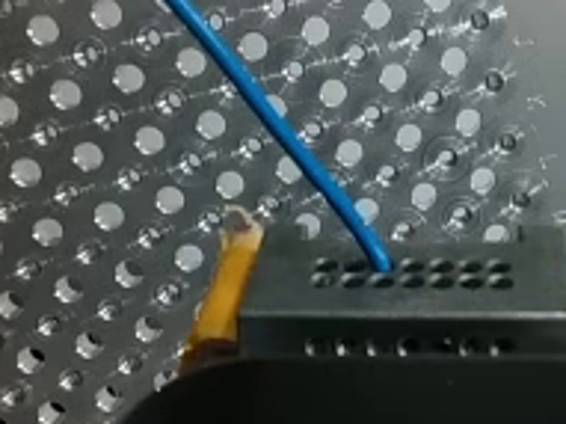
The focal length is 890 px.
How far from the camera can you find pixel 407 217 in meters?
0.320

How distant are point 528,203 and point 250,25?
116 mm

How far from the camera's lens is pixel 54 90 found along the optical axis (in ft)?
1.054

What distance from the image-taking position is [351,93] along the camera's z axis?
0.312 metres

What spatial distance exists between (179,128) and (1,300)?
0.298 feet

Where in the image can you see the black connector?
[407,318]

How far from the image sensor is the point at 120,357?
1.116 ft

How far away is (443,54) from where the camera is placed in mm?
306

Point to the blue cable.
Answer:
(229, 69)

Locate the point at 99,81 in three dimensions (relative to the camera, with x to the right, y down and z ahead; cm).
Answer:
(-6.2, -4.4, 31.9)

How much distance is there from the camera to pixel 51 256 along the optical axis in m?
0.334

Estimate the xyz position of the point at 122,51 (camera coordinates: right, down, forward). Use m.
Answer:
(-0.053, -0.054, 0.316)

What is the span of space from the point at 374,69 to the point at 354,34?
0.014 meters

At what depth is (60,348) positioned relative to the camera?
13.45 inches

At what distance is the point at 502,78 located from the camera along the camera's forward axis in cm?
30.6

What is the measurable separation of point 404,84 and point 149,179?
9.6cm
